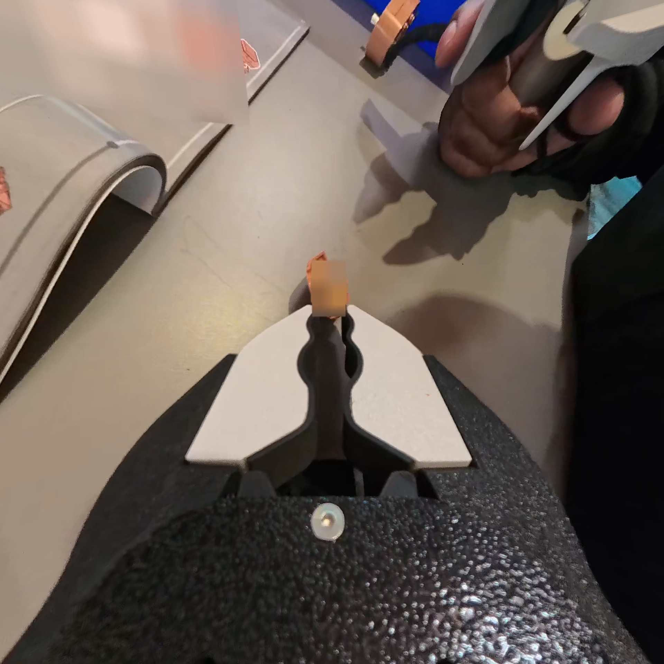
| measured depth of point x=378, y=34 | 20.2 centimetres. |
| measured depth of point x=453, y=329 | 19.2 centimetres. |
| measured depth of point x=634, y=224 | 24.4 centimetres. |
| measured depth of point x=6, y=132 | 8.5 centimetres. |
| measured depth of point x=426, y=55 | 25.9 centimetres. |
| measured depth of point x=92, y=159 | 9.3 centimetres. |
